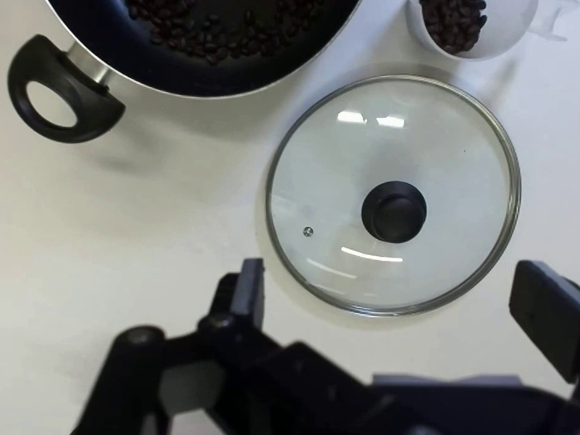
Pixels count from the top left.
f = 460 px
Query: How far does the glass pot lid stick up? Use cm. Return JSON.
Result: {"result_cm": 5}
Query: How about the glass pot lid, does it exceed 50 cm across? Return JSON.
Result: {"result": false}
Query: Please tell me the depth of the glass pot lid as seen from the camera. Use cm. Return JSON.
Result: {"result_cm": 41}
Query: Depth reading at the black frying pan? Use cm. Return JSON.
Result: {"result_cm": 38}
